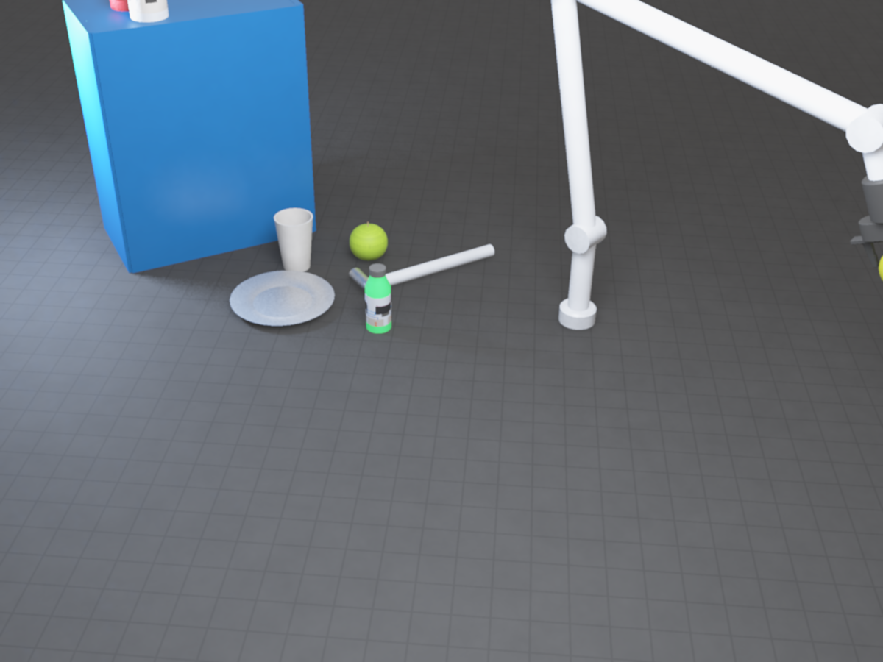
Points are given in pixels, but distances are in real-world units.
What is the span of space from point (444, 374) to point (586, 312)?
12.13 inches

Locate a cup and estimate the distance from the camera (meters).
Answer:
(294, 237), 2.096 meters

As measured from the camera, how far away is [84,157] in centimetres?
259.5

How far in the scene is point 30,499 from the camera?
1.588m

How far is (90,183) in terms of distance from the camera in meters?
2.474

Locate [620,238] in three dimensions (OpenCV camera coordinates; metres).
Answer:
(0.388, -0.200, 2.292)

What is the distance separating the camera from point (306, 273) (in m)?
2.122

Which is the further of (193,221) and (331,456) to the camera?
(193,221)

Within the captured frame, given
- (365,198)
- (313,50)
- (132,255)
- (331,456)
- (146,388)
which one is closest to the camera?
(331,456)

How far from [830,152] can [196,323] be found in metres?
1.663

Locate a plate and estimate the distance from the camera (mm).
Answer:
(282,298), 2062 mm

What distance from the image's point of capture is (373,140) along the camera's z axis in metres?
2.707

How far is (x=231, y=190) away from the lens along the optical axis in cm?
215.0

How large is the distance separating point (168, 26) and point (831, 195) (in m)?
1.536

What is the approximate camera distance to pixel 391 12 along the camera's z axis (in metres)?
3.588

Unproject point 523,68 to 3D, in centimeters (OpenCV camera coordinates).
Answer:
(24.5, -78.2, 315.8)

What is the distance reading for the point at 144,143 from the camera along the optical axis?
201.4cm

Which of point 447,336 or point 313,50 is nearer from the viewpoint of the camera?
point 447,336

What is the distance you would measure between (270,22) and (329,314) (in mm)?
565
